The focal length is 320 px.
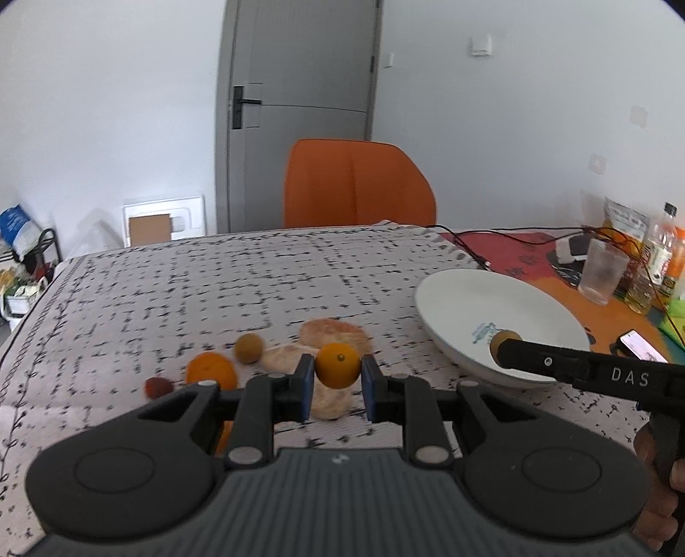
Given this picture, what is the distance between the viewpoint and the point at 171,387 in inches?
8.29

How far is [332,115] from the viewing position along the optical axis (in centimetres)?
160.2

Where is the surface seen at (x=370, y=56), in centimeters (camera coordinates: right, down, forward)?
(17.5, -133.3, 149.2)

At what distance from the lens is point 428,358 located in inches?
11.45

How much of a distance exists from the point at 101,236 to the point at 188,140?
0.658 m

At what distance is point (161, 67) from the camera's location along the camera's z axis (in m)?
1.124

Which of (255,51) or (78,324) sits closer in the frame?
(78,324)

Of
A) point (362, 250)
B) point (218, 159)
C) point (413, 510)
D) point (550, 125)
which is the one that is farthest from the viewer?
point (218, 159)

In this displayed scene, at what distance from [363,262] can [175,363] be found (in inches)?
11.56

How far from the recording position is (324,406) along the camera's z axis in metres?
0.221

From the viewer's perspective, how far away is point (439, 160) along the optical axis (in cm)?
124.8

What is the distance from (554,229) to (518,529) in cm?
99.3

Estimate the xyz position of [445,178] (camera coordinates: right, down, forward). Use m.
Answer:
(0.443, -0.454, 1.233)

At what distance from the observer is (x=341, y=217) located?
847 millimetres

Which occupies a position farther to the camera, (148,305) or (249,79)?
(249,79)

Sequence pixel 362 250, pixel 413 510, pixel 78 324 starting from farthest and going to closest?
pixel 362 250
pixel 78 324
pixel 413 510

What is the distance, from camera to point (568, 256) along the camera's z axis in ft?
1.847

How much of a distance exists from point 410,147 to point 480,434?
1557 millimetres

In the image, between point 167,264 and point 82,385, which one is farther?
point 167,264

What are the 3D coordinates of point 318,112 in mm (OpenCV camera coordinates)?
(-117, -954, 1565)

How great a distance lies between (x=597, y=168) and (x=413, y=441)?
94.8cm

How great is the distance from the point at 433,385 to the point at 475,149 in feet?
3.541

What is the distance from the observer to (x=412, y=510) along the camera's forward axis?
0.044 meters
